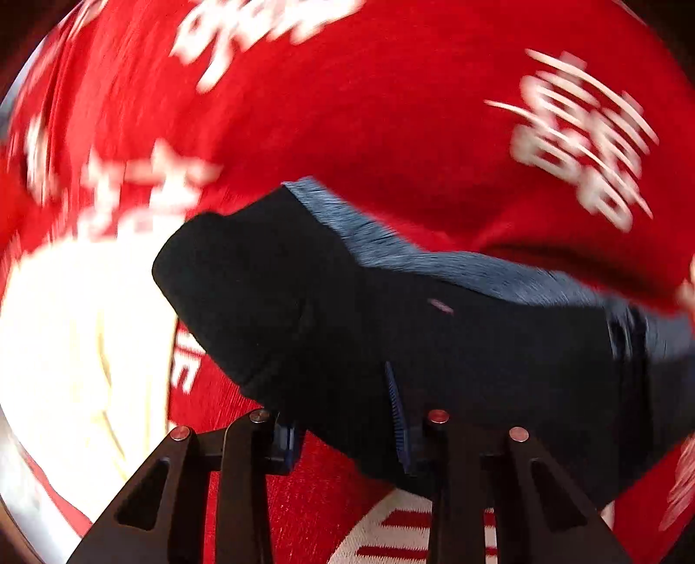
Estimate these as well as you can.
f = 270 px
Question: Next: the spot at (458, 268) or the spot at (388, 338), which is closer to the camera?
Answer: the spot at (388, 338)

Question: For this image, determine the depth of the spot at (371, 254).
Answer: 20.6 cm

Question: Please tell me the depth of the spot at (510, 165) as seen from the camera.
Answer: 19.6 cm

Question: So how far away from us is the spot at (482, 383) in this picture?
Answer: 15.0 cm

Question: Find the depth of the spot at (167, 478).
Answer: 4.6 cm

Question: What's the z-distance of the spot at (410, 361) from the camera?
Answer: 15.7 cm

